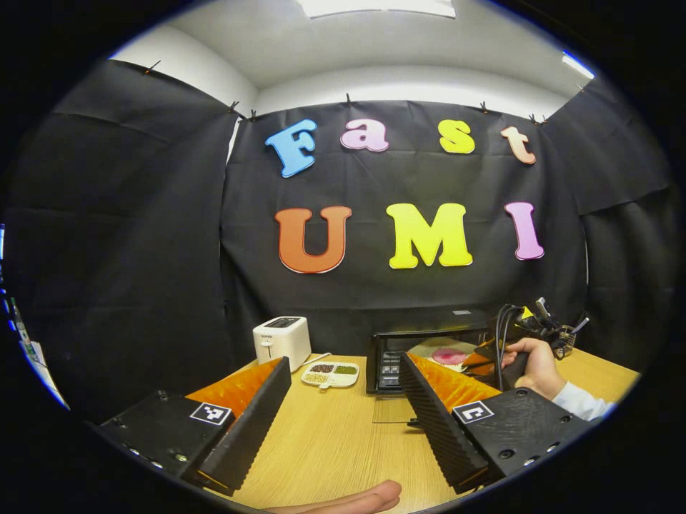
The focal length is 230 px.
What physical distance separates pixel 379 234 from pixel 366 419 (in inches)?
27.02

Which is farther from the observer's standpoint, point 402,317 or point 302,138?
point 302,138

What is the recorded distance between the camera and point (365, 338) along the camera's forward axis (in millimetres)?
782

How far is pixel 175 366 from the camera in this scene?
55.3 cm

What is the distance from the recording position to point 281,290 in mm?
851

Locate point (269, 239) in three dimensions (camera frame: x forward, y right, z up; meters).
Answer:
(0.882, -0.297, 0.081)

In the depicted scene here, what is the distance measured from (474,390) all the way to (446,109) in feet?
4.372

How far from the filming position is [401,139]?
88.7 centimetres

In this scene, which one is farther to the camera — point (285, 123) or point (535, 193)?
point (285, 123)

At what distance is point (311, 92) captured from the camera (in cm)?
109.1

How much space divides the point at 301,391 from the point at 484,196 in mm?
1029

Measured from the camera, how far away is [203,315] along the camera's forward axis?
0.720m

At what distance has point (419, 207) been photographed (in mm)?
847

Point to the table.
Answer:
(335, 450)

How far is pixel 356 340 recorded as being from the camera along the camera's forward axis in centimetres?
78.8

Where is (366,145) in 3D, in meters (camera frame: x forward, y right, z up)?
(0.909, 0.102, 0.566)

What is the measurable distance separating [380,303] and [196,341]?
2.338ft

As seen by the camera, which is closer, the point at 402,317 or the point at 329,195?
the point at 402,317
